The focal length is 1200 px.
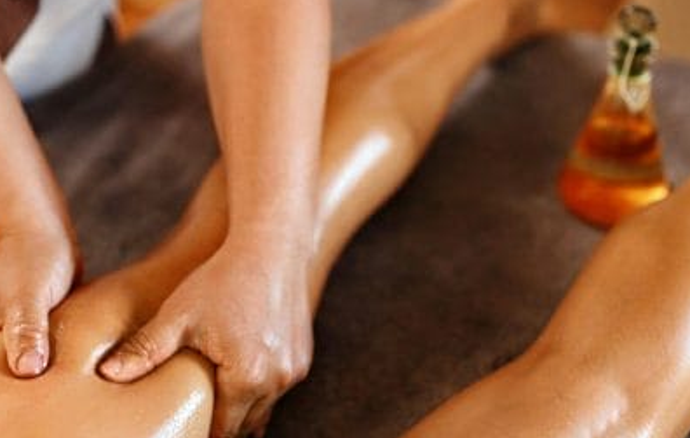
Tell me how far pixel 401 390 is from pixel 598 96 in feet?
1.69

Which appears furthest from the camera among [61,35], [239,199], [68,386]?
[61,35]

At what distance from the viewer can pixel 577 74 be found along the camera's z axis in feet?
4.53

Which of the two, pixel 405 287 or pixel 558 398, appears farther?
pixel 405 287

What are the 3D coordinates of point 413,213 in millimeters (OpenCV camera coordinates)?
(67, -5, 1173)

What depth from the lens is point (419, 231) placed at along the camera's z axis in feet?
3.78

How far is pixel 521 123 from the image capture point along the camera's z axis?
4.29 feet

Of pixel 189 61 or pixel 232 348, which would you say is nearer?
pixel 232 348

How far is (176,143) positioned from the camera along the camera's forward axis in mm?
1250

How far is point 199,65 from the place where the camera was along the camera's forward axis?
4.43ft

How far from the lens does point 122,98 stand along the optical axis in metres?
1.31

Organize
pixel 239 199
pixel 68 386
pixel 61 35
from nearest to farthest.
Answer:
pixel 68 386
pixel 239 199
pixel 61 35

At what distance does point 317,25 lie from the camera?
1037 mm

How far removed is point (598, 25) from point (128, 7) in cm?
96

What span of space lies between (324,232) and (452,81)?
11.4 inches

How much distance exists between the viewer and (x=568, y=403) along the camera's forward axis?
2.76 ft

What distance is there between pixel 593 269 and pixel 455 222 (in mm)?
215

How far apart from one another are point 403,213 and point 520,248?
119mm

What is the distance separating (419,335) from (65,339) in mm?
326

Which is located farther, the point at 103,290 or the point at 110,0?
the point at 110,0

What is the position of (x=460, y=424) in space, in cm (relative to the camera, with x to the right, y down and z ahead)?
(8, 14, 83)

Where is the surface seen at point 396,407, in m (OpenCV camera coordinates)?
(0.04, 0.15, 0.97)

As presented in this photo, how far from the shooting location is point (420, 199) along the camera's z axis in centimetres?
119
